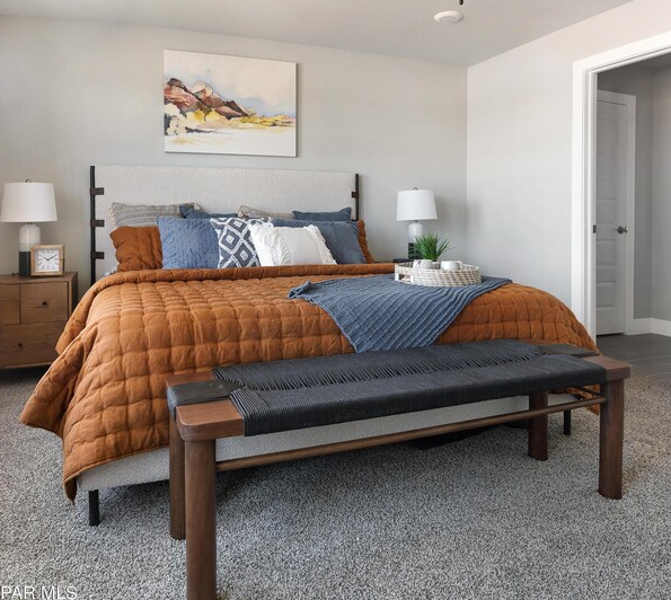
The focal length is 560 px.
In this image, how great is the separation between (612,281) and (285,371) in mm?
4153

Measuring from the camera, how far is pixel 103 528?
170 centimetres

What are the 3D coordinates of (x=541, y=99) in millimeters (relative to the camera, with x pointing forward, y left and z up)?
(4164, -1541, 1495)

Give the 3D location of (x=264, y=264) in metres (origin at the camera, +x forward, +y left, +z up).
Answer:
(3.17, 0.40, 0.20)

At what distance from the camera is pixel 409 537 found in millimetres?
1647

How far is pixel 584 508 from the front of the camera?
1.81 meters

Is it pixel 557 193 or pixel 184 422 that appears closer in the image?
pixel 184 422

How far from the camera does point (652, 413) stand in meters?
2.76

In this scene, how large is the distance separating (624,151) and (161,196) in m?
3.90

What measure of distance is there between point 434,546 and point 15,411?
89.8 inches

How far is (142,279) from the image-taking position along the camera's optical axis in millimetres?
2718

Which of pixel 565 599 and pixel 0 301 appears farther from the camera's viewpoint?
pixel 0 301

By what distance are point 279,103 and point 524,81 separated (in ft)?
6.26

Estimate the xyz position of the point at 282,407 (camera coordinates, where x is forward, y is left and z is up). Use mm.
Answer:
(1383, 132, -268)

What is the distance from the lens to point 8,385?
3.32 meters

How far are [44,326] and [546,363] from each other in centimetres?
285

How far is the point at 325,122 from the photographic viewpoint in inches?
175

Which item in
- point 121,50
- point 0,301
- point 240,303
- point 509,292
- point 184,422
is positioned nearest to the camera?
point 184,422

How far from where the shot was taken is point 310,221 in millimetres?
3825

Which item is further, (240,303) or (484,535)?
(240,303)

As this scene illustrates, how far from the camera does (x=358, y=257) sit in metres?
3.63

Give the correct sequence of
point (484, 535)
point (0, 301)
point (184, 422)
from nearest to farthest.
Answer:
point (184, 422), point (484, 535), point (0, 301)

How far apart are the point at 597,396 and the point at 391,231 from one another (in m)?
2.92
